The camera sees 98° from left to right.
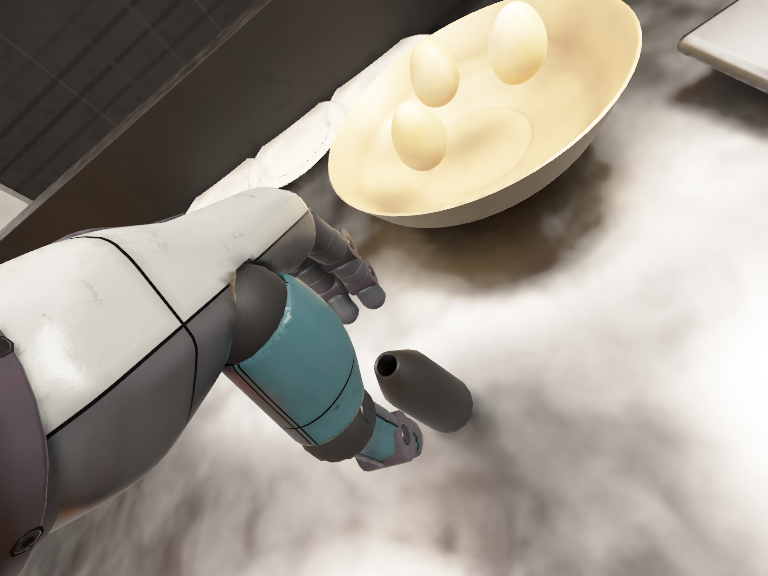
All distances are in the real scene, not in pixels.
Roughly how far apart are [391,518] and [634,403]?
21.7 centimetres

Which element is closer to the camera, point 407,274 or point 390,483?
point 390,483

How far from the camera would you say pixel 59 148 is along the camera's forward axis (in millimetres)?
1541

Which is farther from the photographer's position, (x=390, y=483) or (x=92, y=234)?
(x=390, y=483)

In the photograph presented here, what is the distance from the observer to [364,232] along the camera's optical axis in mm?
491

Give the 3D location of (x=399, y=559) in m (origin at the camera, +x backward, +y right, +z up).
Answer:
(-0.270, 0.013, -0.222)

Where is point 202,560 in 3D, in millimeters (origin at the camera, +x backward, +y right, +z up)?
(-356, -195, -293)

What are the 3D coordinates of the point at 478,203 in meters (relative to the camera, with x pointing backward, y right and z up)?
(-0.306, 0.087, 0.078)

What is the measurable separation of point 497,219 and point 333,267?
25.2cm

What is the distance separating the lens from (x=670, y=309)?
0.264 meters

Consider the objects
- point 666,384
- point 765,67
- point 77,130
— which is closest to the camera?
point 666,384

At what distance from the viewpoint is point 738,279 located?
0.253m

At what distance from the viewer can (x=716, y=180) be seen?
0.294 m

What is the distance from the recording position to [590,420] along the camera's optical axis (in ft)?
0.835

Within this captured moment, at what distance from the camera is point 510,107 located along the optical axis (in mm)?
457

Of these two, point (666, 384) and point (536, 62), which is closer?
point (666, 384)

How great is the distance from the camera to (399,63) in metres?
0.511

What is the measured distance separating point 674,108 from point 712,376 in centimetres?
28.5

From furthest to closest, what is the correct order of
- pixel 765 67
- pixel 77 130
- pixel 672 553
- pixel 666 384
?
pixel 77 130, pixel 765 67, pixel 666 384, pixel 672 553

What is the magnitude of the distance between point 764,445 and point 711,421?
2.5 centimetres

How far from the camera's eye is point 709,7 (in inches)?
15.31

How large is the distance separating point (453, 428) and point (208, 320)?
0.262 m

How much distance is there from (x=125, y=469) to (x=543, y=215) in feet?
1.275
